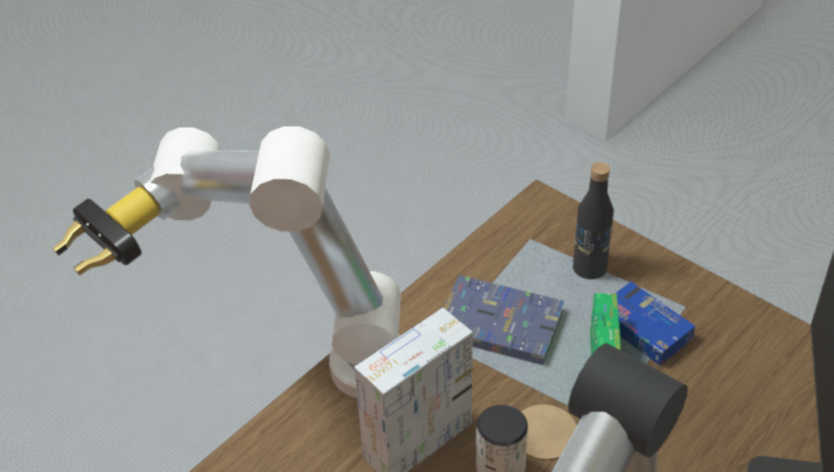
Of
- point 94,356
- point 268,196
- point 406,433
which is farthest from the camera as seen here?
point 94,356

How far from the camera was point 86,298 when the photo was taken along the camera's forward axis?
297.2 centimetres

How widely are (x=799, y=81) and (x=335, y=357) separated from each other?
2151mm

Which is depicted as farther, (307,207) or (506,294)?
(506,294)

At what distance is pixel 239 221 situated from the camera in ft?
10.359

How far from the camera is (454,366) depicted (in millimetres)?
1724

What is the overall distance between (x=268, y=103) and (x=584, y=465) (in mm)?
2456

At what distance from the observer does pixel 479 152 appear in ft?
10.937

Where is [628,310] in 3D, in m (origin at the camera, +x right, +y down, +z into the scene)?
(0.351, 0.123, 1.975)

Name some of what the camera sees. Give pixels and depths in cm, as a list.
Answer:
- book (506, 318): 198.2 cm

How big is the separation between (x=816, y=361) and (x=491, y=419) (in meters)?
0.489

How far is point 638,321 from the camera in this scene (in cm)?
195.7

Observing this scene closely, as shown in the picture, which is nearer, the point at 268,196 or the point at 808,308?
the point at 268,196

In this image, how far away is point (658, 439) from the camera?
1.245 meters

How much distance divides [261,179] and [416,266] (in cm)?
144.6

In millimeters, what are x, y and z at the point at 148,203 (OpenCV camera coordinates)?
(-410, -50, 1825)

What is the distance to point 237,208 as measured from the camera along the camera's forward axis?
319.3 cm

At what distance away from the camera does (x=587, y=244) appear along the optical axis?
201.6cm
